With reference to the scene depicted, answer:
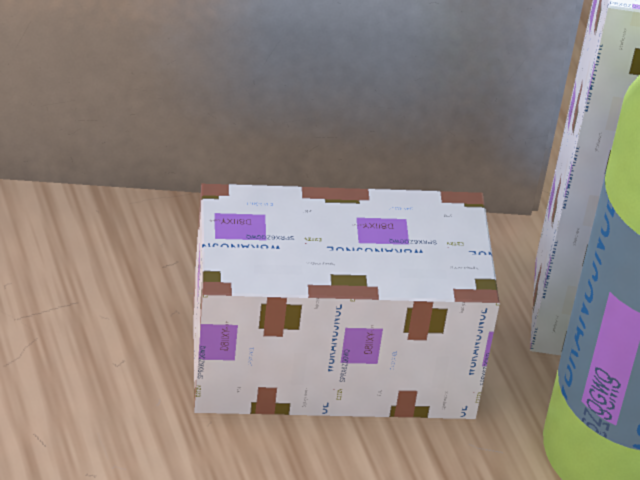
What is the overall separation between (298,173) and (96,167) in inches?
3.78

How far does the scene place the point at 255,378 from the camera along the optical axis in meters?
0.905

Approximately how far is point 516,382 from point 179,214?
182 mm

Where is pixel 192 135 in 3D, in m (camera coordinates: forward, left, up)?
(0.996, 0.060, 0.049)

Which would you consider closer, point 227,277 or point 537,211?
point 227,277

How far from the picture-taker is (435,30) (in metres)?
0.953

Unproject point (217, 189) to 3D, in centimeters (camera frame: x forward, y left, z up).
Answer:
(91.5, 4.4, 2.2)

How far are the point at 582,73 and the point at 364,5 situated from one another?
0.106 metres

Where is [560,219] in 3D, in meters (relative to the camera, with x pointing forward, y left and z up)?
(0.907, -0.103, 0.009)

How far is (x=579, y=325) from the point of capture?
2.832ft

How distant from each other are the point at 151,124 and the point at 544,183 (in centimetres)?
19.9

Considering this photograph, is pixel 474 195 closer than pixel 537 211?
Yes

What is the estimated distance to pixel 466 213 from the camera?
0.918 m

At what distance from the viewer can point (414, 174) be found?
1013 millimetres

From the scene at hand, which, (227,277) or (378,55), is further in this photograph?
(378,55)

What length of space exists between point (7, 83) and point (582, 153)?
0.891 feet

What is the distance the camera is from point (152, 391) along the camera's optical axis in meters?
0.927

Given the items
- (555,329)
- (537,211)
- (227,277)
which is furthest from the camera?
(537,211)

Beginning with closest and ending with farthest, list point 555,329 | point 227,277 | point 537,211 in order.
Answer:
point 227,277 → point 555,329 → point 537,211

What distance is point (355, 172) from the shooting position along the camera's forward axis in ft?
3.320

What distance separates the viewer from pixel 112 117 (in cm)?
98.9

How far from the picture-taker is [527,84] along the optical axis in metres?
0.974

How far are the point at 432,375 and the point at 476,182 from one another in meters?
0.139
